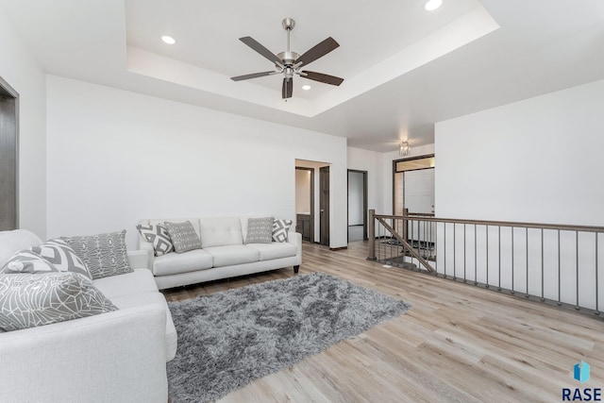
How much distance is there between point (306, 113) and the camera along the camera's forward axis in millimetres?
4586

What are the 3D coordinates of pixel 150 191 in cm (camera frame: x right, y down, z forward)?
(-223, -15, 373)

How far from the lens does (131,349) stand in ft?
3.61

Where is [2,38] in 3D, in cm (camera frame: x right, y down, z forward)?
(-242, -132, 205)

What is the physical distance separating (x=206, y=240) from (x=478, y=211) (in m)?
4.50

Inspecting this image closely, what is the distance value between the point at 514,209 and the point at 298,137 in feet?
12.8

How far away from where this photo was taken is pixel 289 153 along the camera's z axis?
516 centimetres

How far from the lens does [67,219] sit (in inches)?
126

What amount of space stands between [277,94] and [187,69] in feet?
4.61

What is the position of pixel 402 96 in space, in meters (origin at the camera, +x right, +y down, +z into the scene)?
(1.45, -1.51, 3.65)

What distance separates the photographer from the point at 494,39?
2348mm

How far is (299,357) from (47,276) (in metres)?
1.56

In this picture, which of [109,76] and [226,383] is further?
[109,76]

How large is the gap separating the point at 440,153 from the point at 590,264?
8.43ft

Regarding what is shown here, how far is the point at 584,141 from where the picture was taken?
3285 millimetres

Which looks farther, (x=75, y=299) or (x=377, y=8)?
(x=377, y=8)

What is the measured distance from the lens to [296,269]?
4.12m

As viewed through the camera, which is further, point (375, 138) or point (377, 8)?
point (375, 138)

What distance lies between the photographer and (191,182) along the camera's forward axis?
405cm

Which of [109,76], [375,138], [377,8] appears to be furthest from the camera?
[375,138]

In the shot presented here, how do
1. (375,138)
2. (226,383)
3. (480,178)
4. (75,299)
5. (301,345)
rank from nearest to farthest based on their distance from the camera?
(75,299) < (226,383) < (301,345) < (480,178) < (375,138)

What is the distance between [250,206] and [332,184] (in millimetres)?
2154

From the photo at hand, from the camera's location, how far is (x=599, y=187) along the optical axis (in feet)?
10.4
